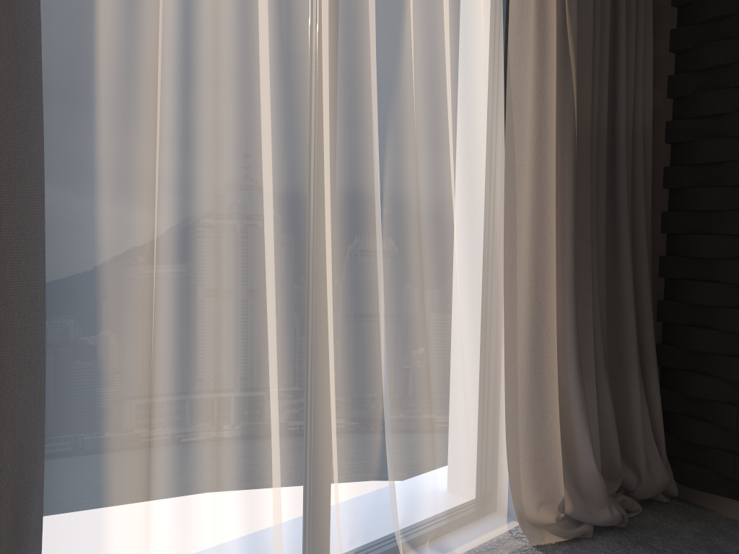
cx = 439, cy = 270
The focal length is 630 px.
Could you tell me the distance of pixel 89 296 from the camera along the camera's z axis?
1337mm

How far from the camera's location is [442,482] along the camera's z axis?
86.2 inches

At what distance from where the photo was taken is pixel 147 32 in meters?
1.34

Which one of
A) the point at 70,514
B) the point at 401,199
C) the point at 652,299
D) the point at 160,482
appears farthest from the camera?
the point at 652,299

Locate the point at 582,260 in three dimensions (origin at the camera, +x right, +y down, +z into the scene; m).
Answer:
(0.57, -0.04, 2.53)

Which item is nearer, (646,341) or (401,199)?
(401,199)

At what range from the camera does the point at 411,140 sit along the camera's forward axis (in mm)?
1921

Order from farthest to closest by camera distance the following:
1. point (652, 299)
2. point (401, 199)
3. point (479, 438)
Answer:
point (652, 299)
point (479, 438)
point (401, 199)

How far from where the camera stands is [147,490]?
56.5 inches

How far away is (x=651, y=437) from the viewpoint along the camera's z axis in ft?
8.88

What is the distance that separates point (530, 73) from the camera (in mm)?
2342

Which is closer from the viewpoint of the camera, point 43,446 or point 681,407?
point 43,446

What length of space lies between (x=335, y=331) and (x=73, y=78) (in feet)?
3.00

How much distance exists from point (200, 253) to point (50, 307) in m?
0.32

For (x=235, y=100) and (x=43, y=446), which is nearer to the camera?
(x=43, y=446)

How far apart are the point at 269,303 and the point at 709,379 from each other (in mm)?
1943

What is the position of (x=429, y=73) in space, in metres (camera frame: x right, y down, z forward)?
(-0.03, -0.62, 2.00)

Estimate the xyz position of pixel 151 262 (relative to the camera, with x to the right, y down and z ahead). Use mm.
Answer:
(-630, -19, 1388)

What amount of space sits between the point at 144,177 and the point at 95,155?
0.34ft

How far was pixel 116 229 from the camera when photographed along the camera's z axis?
1.35 metres

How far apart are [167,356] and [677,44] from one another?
95.2 inches

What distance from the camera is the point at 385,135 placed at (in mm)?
1920

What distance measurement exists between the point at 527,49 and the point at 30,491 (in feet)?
6.36
